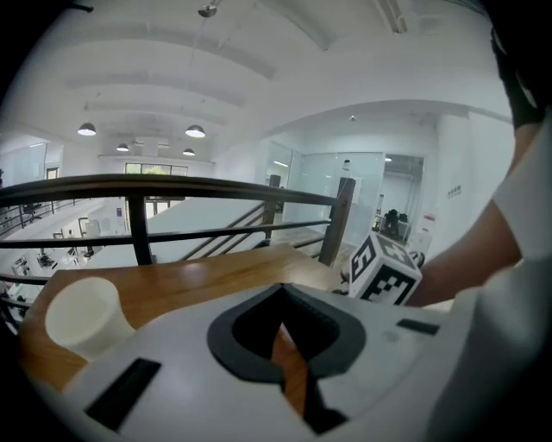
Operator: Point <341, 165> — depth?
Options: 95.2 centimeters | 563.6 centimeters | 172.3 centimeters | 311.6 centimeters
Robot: 311.6 centimeters
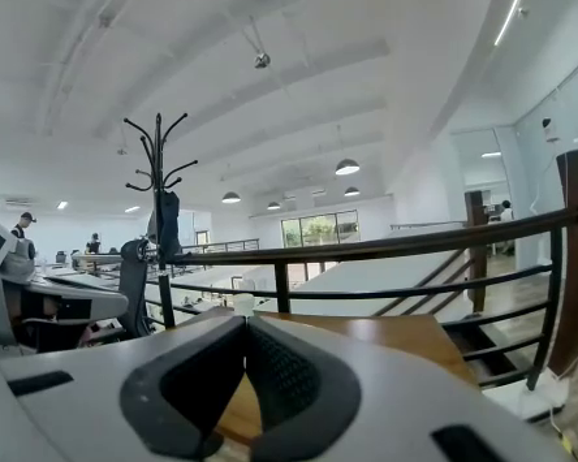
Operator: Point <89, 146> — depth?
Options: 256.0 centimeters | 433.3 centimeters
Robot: 256.0 centimeters
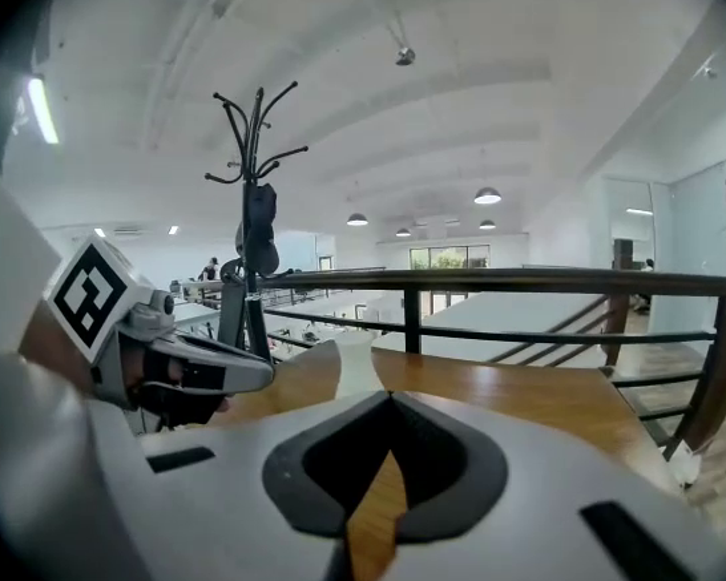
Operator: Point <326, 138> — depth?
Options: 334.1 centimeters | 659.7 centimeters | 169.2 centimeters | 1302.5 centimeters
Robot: 334.1 centimeters
